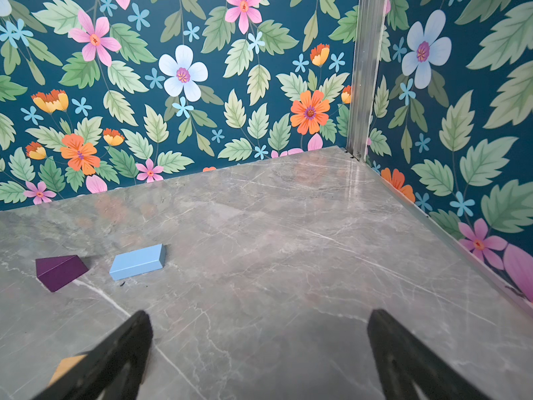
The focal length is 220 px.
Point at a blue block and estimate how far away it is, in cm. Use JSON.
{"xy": [144, 260], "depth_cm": 28.6}
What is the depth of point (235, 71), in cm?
42.7
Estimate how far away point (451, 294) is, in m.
0.213
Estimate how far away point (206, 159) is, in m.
0.497
